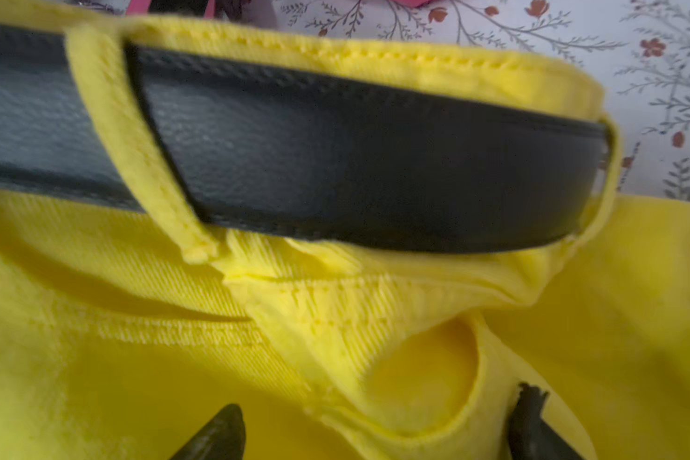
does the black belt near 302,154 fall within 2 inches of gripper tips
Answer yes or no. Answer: no
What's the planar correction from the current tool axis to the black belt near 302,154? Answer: 0.7 inches left / 2.9 inches up
